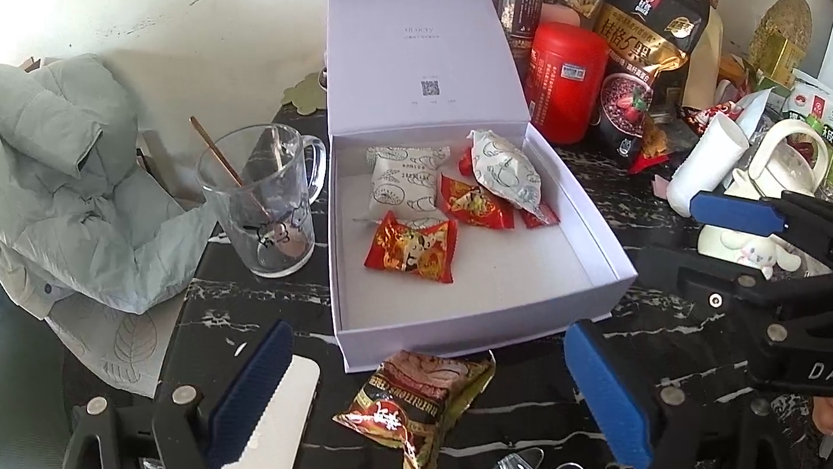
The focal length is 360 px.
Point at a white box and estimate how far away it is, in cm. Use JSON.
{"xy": [411, 21], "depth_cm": 39.1}
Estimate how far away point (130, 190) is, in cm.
58.8
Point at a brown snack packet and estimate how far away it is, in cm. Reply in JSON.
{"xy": [413, 398], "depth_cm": 18.2}
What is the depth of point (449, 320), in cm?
20.7
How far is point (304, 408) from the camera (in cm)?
20.4
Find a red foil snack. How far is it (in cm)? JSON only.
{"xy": [423, 252], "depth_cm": 28.4}
